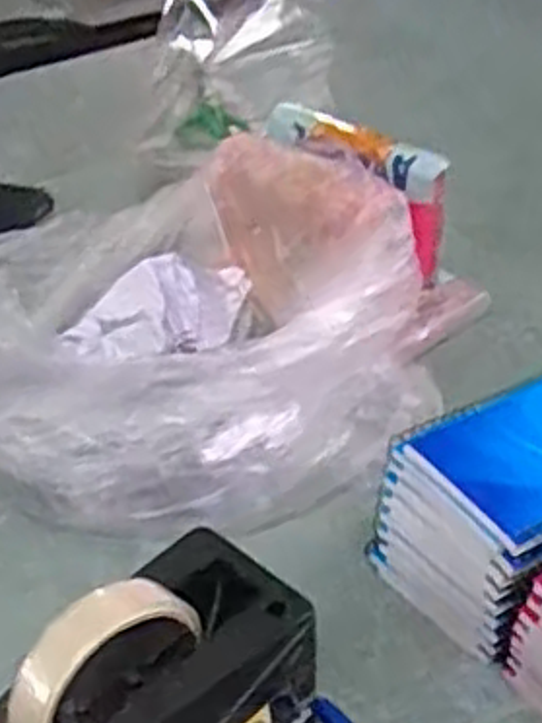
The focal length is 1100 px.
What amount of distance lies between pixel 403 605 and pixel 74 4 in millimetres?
1591

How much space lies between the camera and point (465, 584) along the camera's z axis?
1.738 feet

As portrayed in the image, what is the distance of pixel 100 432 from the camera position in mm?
600

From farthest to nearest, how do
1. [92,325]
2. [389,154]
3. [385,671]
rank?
[389,154] → [92,325] → [385,671]

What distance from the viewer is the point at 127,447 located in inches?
23.48

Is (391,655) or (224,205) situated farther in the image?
(224,205)

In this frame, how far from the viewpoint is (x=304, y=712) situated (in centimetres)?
49.8

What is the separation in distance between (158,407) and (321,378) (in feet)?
0.33

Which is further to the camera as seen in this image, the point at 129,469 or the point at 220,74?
the point at 220,74

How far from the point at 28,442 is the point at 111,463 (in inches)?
2.26

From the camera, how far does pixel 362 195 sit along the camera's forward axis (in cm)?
68.9

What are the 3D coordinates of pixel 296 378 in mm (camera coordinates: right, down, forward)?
(14, 10, 621)

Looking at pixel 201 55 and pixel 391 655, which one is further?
pixel 201 55

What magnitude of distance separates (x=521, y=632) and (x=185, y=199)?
0.41 m

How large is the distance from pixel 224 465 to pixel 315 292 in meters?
0.17

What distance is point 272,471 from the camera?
604 millimetres

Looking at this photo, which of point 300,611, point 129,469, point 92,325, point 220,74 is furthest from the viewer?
point 220,74

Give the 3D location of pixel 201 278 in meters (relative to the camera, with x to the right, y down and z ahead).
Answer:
(-0.045, -0.051, 0.708)

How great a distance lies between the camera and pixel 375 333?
65.6cm

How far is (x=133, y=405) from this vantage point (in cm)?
59.2

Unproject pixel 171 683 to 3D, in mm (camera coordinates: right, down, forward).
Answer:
(-41, 132, 438)

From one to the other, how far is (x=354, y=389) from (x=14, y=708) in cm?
30.5

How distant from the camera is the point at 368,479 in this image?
65.2 cm
